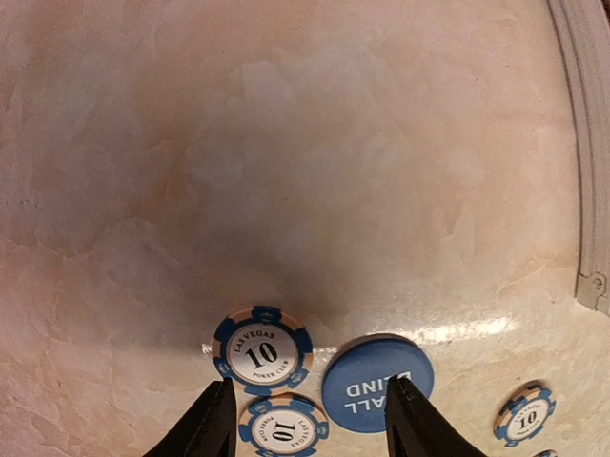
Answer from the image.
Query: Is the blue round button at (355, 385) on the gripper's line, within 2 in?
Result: Yes.
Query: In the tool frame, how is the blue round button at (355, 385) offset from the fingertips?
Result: 0.7 in right, 1.0 in down, 0.9 in forward.
